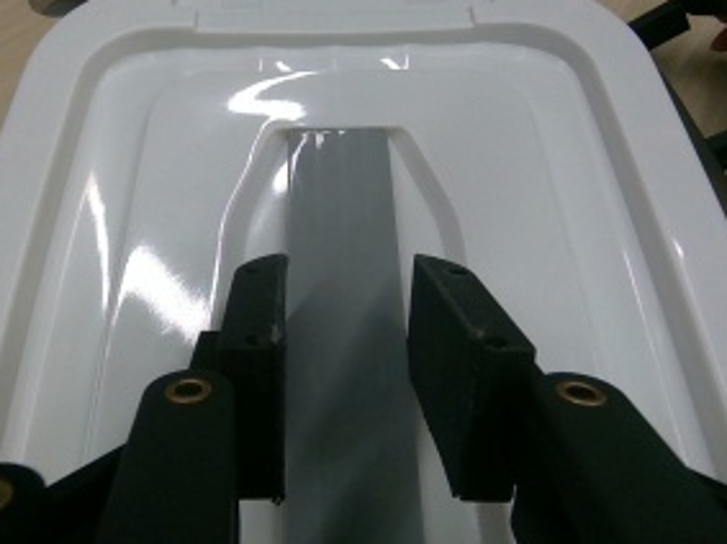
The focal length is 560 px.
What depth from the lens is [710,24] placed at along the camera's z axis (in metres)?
0.391

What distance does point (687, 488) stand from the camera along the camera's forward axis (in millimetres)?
58

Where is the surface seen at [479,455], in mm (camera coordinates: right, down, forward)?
(16, 26, 82)

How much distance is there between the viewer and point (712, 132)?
34.2 centimetres

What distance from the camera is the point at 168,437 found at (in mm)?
60

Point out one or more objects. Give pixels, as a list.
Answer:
- grey handle (340, 198)
- white lid (129, 214)

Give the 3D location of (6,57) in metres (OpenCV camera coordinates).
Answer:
(-0.236, -0.142, 0.339)

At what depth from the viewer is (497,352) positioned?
3.02 inches

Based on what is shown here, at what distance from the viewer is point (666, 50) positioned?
375 millimetres

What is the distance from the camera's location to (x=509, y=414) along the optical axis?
0.262 feet

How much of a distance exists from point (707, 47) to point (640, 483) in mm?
408

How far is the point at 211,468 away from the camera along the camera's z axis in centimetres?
5.6
